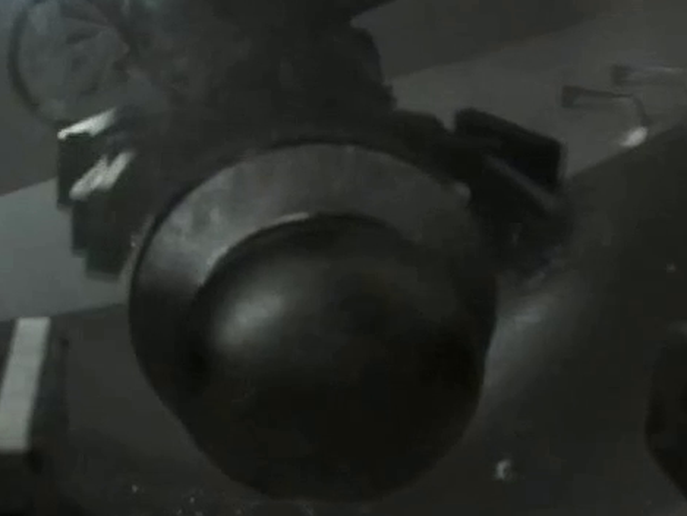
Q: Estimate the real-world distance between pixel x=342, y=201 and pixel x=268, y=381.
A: 0.029 m
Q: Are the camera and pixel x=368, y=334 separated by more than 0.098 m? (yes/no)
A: yes
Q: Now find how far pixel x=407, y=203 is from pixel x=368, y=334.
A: 0.021 m
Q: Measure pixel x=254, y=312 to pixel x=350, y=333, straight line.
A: 0.014 m
